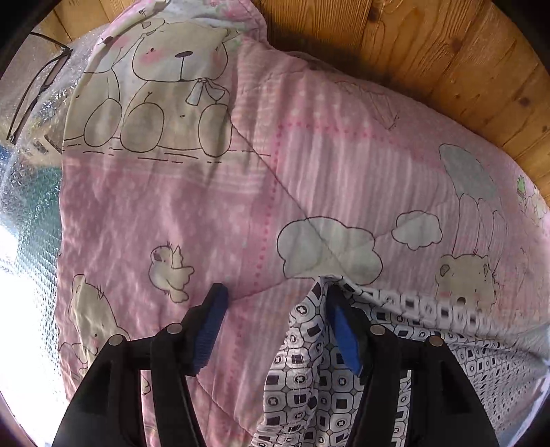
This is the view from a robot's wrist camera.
(1) If you measured straight from the surface at (268, 217) to the surface at (292, 229) with a ruler, what would you get?
Solution: The estimated distance from the surface at (292, 229) to the surface at (268, 217) is 0.6 inches.
(2) From the camera, how far is the surface at (268, 217)?
Solution: The photo places the surface at (268, 217) at a depth of 4.8 inches.
(3) distance camera the surface at (349, 268)
Solution: The estimated depth of the surface at (349, 268) from the camera is 4.9 inches.
(4) Let me know the depth of the surface at (353, 273).
Solution: The distance between the lens and the surface at (353, 273) is 4.9 inches.
(5) Along the viewing direction, how far away is the surface at (292, 229)?
Solution: The estimated depth of the surface at (292, 229) from the camera is 4.8 inches.
(6) What is the distance between the camera and the surface at (290, 256)?
Solution: The surface at (290, 256) appears at a camera distance of 4.9 inches.
(7) Say the depth of the surface at (239, 194).
Solution: The camera sees the surface at (239, 194) at a depth of 4.7 inches.
(8) Are the camera and the surface at (147, 292) less than 10 inches apart? Yes or no?
Solution: yes
